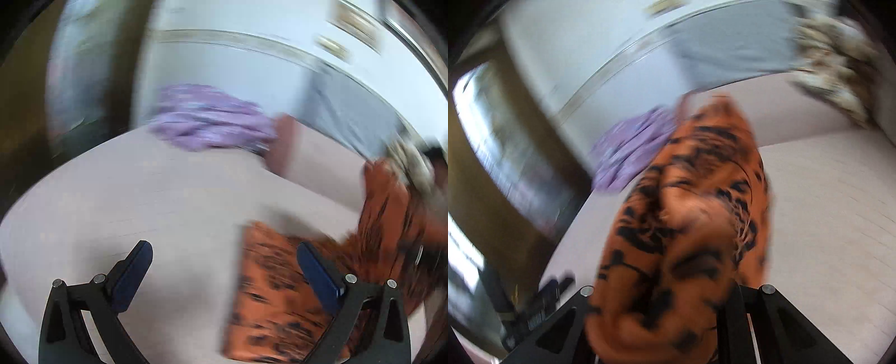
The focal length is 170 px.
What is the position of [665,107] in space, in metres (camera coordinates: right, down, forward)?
(-0.049, -0.475, 0.819)

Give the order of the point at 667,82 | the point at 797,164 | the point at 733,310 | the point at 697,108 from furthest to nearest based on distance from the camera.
the point at 667,82
the point at 697,108
the point at 797,164
the point at 733,310

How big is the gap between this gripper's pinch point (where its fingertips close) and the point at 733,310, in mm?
76

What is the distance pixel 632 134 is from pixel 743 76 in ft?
1.829

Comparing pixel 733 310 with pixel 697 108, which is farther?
pixel 697 108

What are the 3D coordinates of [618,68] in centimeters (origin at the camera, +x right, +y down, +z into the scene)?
(-30.3, -69.6, 70.7)

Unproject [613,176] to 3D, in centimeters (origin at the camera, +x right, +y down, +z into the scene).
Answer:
(-26.5, -9.5, 71.7)

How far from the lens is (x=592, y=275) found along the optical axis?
0.423m

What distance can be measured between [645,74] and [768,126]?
64.8cm

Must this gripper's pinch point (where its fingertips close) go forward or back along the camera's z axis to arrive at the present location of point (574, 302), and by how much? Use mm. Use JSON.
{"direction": "back", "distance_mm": 69}

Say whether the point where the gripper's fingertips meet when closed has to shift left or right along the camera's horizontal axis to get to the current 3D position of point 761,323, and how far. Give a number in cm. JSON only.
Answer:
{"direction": "right", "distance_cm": 3.7}

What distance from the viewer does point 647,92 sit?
2.577 feet

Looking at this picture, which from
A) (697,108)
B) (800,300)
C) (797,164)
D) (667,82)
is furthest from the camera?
(667,82)

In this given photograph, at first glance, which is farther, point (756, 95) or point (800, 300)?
point (756, 95)

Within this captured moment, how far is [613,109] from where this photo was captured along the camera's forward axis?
35.30 inches

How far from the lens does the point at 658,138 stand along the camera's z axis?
2.232 ft

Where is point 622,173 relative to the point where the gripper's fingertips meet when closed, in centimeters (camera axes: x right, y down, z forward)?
(-21.7, -13.9, 56.6)

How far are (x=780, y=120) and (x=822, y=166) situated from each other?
0.205 m

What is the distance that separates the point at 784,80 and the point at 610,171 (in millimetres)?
766

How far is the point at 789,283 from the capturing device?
214 mm

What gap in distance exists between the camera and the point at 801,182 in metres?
0.354

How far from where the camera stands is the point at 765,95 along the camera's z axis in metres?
0.444

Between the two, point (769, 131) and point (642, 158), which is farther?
point (642, 158)

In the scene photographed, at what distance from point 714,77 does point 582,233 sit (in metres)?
0.816

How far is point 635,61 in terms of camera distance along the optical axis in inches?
26.44

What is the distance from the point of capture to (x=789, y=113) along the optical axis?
1.388 feet

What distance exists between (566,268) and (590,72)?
40.55 inches
